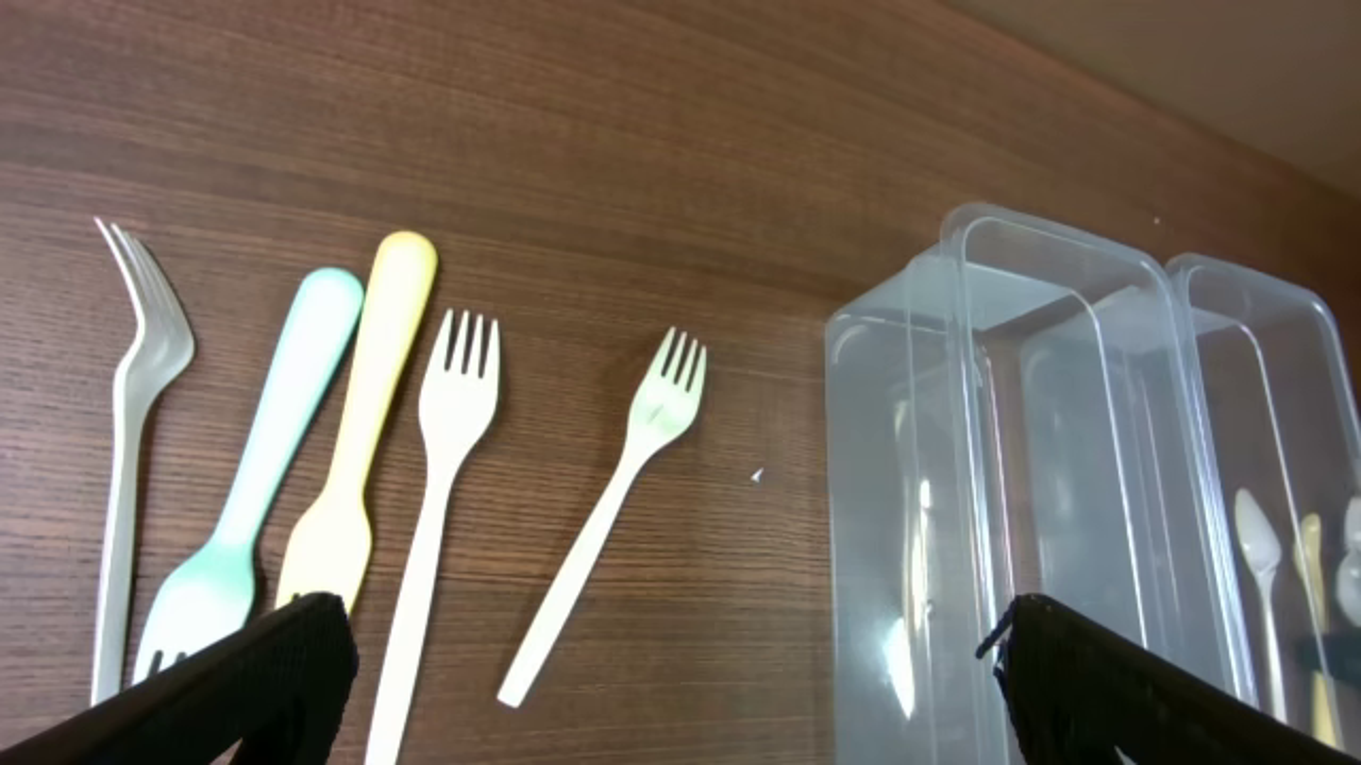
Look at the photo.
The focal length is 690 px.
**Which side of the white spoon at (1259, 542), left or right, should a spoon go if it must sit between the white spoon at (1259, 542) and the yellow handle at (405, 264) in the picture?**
Left

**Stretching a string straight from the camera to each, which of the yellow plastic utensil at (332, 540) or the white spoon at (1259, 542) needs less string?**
The yellow plastic utensil

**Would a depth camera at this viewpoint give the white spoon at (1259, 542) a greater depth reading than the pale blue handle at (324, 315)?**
Yes

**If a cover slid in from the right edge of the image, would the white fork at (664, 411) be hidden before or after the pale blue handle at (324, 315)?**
Before

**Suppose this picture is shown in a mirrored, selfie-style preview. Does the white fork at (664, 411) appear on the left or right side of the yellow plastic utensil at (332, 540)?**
Left

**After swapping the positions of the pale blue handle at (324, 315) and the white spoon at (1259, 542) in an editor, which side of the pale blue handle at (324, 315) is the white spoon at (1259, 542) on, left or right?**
Left

